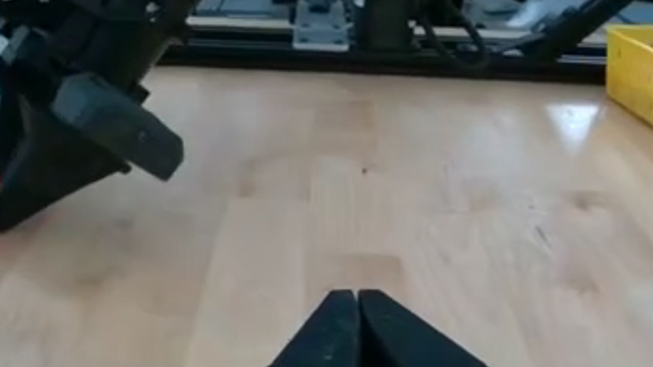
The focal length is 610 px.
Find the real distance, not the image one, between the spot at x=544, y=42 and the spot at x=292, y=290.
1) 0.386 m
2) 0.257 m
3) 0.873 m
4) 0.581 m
1) 0.386 m
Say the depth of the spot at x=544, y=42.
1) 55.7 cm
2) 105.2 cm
1) 55.7 cm
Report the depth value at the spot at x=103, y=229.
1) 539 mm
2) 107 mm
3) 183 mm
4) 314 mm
4) 314 mm
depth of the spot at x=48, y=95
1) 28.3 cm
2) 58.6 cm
1) 28.3 cm
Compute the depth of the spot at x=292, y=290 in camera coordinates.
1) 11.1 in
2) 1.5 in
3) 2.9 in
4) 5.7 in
1) 11.1 in
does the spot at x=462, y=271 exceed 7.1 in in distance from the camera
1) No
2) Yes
2) Yes
